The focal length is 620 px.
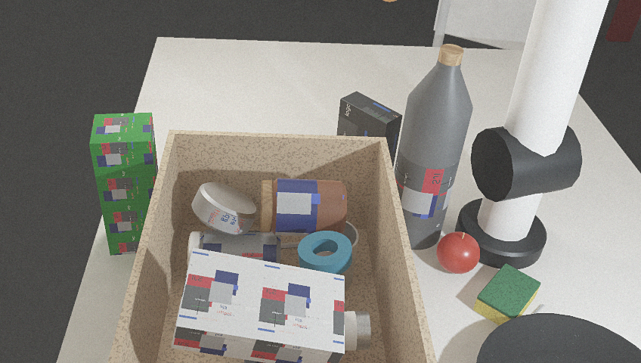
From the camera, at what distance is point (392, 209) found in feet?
2.512

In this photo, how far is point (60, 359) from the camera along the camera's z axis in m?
0.751

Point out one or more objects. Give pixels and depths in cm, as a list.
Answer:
- bottle [432, 147]: 83.0 cm
- sponge [506, 295]: 84.5 cm
- can [224, 209]: 79.6 cm
- box [124, 175]: 80.9 cm

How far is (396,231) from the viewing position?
0.739 meters

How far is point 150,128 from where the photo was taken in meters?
0.807

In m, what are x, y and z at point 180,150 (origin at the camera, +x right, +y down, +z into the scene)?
(-0.194, -0.043, 0.862)

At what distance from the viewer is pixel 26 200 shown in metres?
2.097

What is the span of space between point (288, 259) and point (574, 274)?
1.404 feet

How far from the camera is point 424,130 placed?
32.30 inches

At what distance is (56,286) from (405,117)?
1.367 meters

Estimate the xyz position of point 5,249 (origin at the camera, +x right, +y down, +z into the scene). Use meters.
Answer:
(-0.967, 0.208, 1.914)

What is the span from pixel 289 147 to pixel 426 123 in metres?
0.191

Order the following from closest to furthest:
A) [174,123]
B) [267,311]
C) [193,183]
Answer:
1. [267,311]
2. [193,183]
3. [174,123]

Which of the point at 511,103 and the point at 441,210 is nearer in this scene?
the point at 511,103

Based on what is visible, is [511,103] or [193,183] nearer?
[511,103]

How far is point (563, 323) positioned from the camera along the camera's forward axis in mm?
804

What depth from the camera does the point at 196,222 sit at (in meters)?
0.946

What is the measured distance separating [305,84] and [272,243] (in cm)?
57.0
